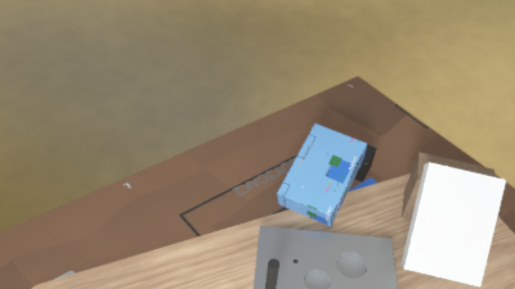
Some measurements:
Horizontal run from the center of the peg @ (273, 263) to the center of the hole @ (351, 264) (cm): 8.4 cm
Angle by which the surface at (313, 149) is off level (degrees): 20 degrees
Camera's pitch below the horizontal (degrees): 42 degrees
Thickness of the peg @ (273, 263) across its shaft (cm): 1.0 cm
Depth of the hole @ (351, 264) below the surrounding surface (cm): 0.7 cm
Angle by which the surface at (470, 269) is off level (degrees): 44 degrees
